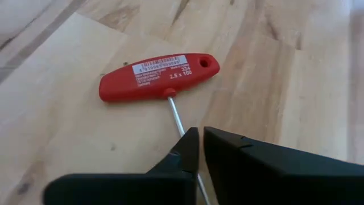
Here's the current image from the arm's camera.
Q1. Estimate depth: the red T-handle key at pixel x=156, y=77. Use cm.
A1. 10.9

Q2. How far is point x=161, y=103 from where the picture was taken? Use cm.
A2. 11.9

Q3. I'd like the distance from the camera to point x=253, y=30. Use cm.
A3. 15.7

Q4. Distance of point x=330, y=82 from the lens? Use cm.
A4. 14.9

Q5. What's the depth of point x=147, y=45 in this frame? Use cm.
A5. 13.5

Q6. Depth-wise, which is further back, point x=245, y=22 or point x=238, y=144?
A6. point x=245, y=22

